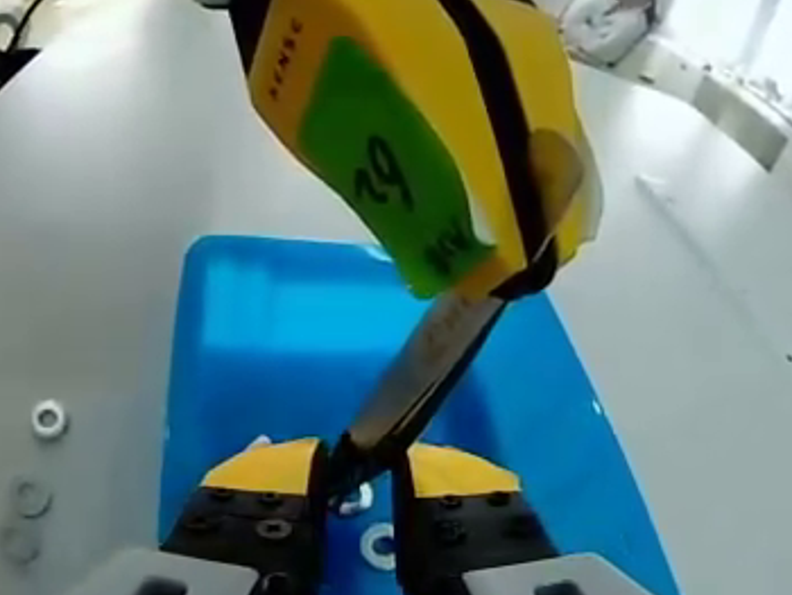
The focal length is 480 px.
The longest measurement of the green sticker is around 1.1in.
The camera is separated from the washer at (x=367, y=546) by 4.7in.
